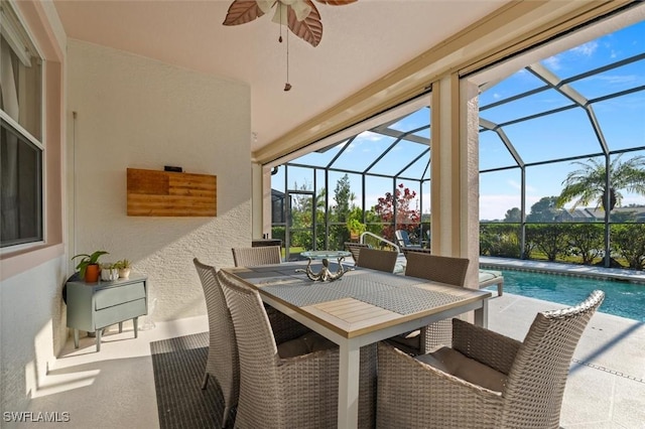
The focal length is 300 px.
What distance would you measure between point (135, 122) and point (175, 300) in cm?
204

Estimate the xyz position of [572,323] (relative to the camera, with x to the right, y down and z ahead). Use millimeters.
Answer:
(871, 380, 1042)

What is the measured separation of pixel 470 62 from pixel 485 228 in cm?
696

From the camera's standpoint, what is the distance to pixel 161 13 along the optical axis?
2.54 m

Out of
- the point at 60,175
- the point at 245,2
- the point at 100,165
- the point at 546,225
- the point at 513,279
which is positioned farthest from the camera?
the point at 546,225

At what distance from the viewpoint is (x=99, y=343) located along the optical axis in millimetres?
2650

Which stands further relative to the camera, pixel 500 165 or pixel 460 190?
pixel 500 165

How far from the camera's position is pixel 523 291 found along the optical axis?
568 centimetres

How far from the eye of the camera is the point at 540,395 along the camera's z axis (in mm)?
1091

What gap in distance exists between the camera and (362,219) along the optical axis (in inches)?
345

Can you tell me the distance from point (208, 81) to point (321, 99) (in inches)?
61.1

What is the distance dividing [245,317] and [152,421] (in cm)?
105

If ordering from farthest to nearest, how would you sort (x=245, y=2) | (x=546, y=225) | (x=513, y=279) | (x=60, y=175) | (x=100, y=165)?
1. (x=546, y=225)
2. (x=513, y=279)
3. (x=100, y=165)
4. (x=60, y=175)
5. (x=245, y=2)

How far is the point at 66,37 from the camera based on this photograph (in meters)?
2.88

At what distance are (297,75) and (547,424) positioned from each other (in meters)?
3.71

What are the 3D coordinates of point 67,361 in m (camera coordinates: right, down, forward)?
(-2.11, 1.21, 2.48)

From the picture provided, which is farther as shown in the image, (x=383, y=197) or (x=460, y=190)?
(x=383, y=197)

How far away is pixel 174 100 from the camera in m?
3.50

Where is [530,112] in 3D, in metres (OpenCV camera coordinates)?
(4.15, -2.04, 5.98)

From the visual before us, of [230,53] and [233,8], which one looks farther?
[230,53]

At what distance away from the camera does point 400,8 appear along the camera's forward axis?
8.09ft

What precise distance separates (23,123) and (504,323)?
4.68 m

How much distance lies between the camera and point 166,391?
205 cm
